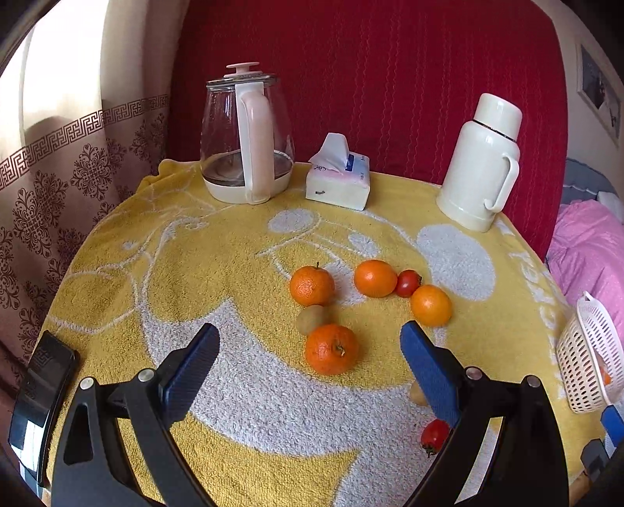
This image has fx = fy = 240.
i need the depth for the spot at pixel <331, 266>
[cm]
Around 25.4 centimeters
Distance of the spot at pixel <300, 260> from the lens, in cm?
Around 25.7 centimeters
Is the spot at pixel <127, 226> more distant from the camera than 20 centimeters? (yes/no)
Yes
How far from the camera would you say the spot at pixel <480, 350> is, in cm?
Around 18.8 centimeters
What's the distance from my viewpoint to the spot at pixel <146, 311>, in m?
Around 0.185 meters
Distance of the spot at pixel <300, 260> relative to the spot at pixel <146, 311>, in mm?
Around 168 millimeters
